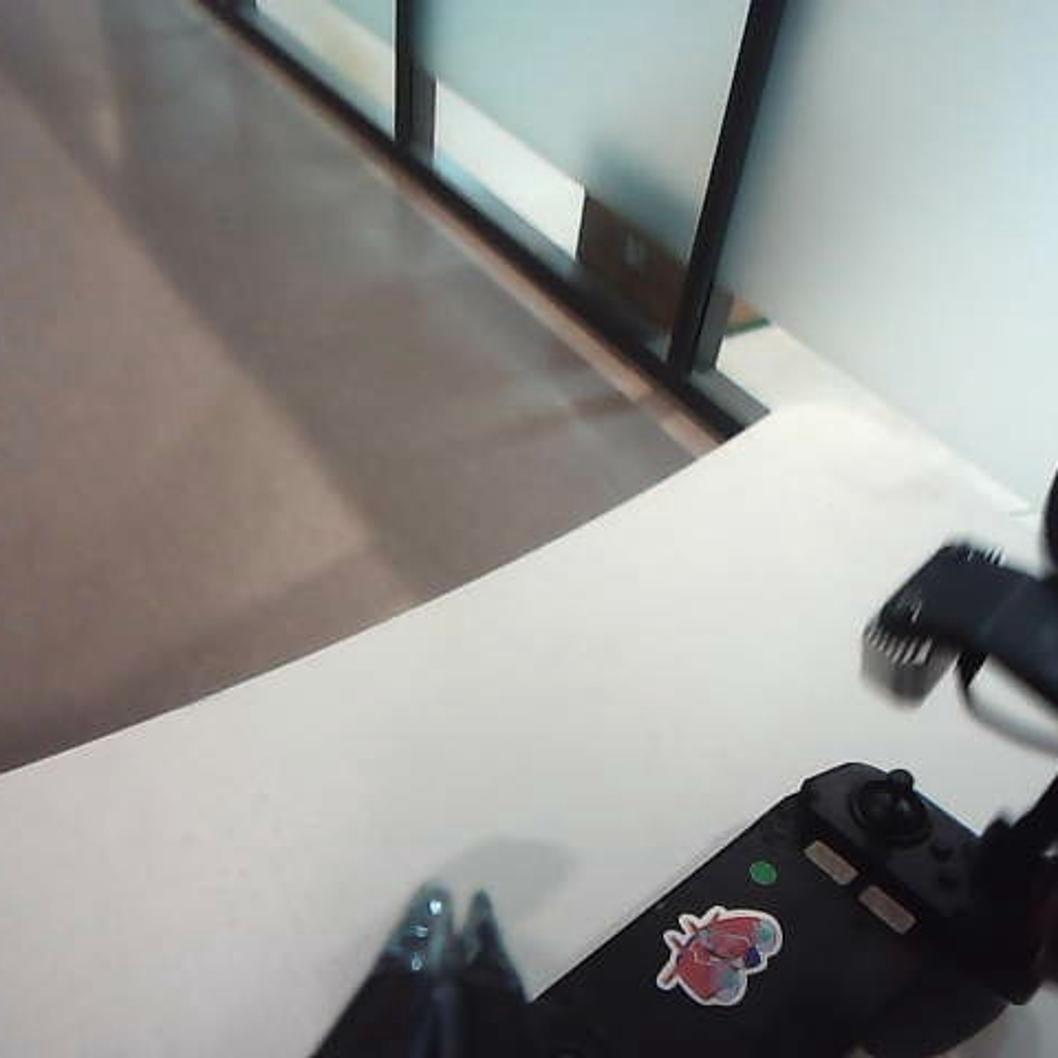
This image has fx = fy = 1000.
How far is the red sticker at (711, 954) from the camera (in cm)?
35.4
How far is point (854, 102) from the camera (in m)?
1.524
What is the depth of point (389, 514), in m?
1.736
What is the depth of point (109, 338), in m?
2.027
